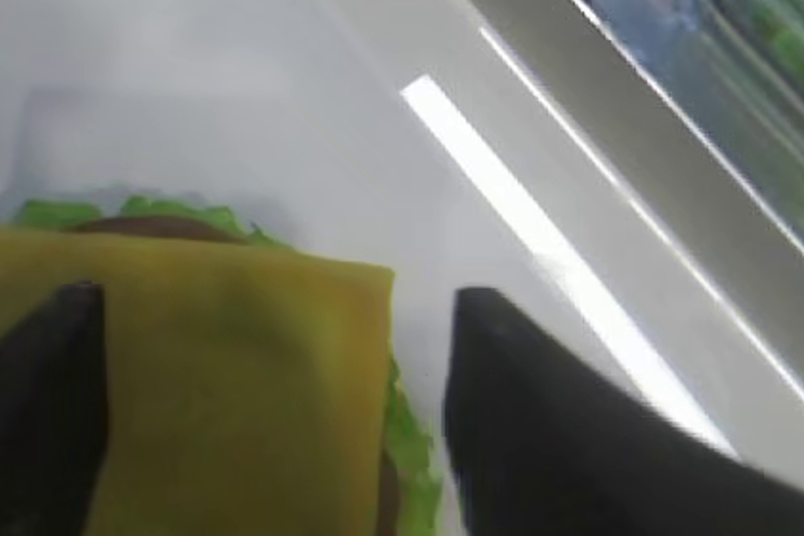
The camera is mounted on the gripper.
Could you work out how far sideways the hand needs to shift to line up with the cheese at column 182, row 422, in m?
Left: 0.014 metres.
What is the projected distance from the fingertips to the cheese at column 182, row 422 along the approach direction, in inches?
About 0.4 inches.
